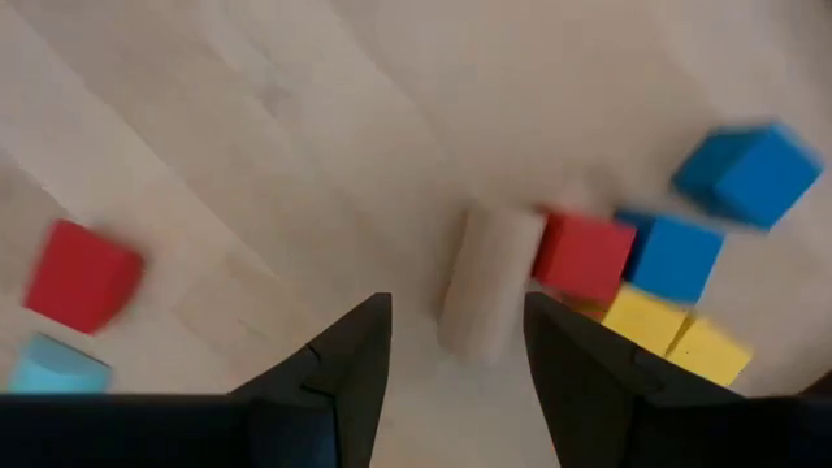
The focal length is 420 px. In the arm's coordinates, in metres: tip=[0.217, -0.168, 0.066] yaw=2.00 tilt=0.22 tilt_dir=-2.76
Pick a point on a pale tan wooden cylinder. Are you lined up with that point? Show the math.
Pale tan wooden cylinder: at (503, 228)
Where the gripper would land: (439, 255)
Error right in the picture ~ 0.022 m
Error up in the picture ~ 0.015 m
Picture right, in the arm's axes = (cos(yaw), sin(yaw)) = (cos(2.00), sin(2.00)) = (-0.416, 0.909)
Picture up, in the arm's axes = (-sin(yaw), cos(yaw)) = (-0.909, -0.416)
Move = error right * picture right + error up * picture up = 0.022 * (-0.416, 0.909) + 0.015 * (-0.909, -0.416) = (-0.023, 0.014) m
Goal = tip + move = (0.217, -0.168) + (-0.023, 0.014) = (0.194, -0.154) m
Distance to move = sqrt((-0.023)**2 + 0.014**2) = 0.027 m
Lined up (within 0.02 m)? 0.027 >= 0.02, so no
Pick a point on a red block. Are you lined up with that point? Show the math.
Red block: at (87, 272)
Where the gripper would land: (439, 255)
Error right in the picture ~ -0.136 m
Error up in the picture ~ -0.002 m
Picture right, in the arm's axes = (cos(yaw), sin(yaw)) = (cos(2.00), sin(2.00)) = (-0.416, 0.909)
Picture up, in the arm's axes = (-sin(yaw), cos(yaw)) = (-0.909, -0.416)
Move = error right * picture right + error up * picture up = -0.136 * (-0.416, 0.909) + (-0.002) * (-0.909, -0.416) = (0.058, -0.123) m
Goal = tip + move = (0.217, -0.168) + (0.058, -0.123) = (0.275, -0.291) m
Distance to move = sqrt(0.058**2 + (-0.123)**2) = 0.136 m
Lined up (within 0.02 m)? 0.136 >= 0.02, so no
